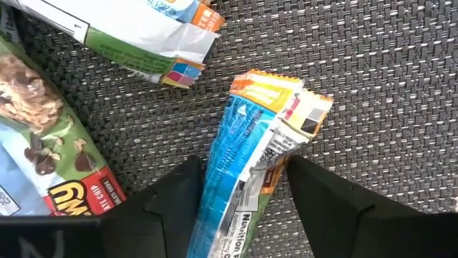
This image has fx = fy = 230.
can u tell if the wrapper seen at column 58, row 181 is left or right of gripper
From what I can see, left.

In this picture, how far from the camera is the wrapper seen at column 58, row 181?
Around 3.5 inches.

